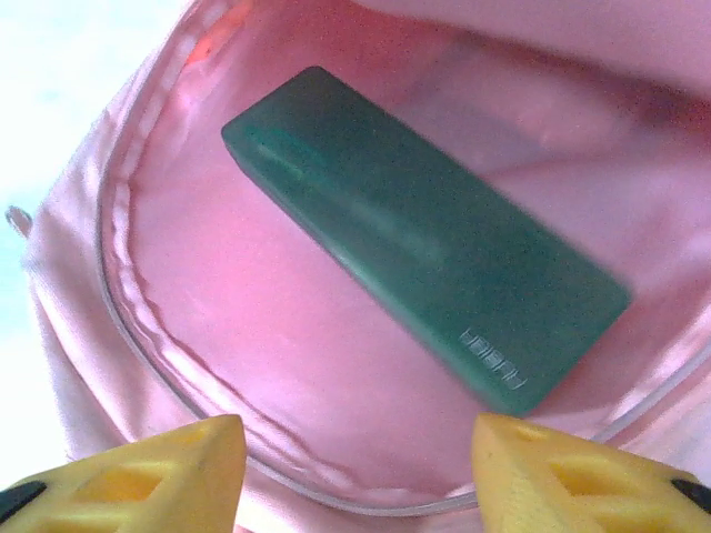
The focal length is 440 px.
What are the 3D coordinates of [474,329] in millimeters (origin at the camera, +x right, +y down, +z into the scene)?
(45, 22, 164)

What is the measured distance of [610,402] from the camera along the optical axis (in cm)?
16.1

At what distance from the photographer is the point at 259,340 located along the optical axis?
197mm

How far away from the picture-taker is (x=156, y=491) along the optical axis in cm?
6.2

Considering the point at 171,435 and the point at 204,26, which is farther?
the point at 204,26

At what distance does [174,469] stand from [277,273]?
14.4 centimetres

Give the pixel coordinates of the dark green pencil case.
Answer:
[422,233]

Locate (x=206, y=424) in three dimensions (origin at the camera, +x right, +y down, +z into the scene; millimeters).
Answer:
(-29, 30, 84)

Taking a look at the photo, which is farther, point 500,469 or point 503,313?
point 503,313

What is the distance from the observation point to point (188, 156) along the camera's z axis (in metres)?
0.230

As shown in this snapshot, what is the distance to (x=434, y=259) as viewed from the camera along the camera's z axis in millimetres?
175

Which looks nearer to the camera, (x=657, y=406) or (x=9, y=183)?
(x=657, y=406)

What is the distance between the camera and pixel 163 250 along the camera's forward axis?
0.216 metres

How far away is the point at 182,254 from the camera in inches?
8.48

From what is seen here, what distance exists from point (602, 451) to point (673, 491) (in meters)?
0.012

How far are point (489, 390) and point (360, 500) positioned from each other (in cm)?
6.5

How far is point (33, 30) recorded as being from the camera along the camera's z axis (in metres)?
0.336
